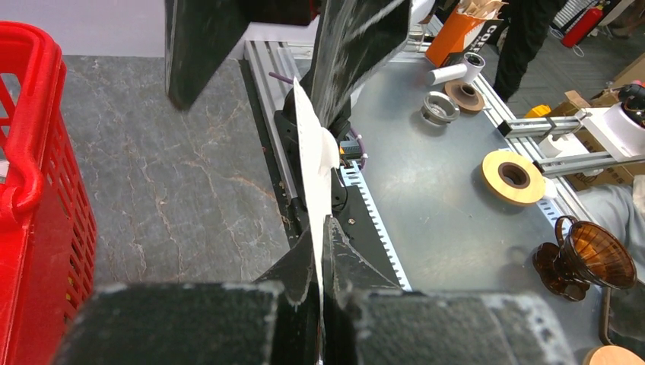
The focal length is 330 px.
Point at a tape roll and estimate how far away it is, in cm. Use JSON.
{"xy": [513, 179], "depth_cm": 62.0}
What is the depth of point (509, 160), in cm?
62.6
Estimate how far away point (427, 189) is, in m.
0.569
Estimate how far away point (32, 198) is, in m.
0.162
